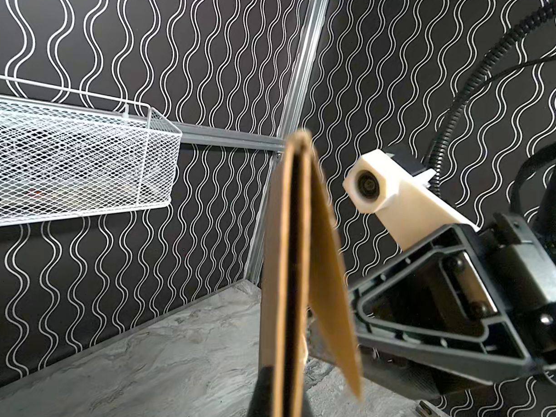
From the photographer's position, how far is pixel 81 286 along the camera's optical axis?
54.7 cm

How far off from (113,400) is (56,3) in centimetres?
54.0

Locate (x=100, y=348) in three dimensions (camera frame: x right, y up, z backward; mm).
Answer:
(-331, -246, -568)

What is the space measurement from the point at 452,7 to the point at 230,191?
0.613 m

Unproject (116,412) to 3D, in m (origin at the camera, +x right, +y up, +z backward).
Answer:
(-0.249, -0.296, -0.469)

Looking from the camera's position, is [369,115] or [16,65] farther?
[369,115]

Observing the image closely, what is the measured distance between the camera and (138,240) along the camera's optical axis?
614mm

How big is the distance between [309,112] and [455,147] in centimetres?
38.2

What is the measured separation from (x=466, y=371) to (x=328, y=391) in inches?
22.03

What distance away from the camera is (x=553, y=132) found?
536mm

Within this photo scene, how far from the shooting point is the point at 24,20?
1.241 feet

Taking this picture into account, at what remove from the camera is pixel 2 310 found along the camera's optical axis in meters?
0.457

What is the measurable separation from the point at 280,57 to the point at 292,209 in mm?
781

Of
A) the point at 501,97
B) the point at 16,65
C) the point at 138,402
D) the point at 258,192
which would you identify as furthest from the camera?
the point at 258,192

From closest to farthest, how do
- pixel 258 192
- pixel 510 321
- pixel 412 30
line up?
pixel 510 321, pixel 412 30, pixel 258 192

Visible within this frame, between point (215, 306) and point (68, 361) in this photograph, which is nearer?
point (68, 361)

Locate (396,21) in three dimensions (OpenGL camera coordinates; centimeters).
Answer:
(26.8, 39.3, -68.8)

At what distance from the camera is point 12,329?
474mm

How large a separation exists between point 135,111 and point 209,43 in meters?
0.196

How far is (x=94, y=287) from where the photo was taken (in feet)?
1.861

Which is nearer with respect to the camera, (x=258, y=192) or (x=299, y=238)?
(x=299, y=238)

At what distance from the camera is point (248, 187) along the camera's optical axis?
2.795 ft

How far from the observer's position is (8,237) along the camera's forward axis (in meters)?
0.440
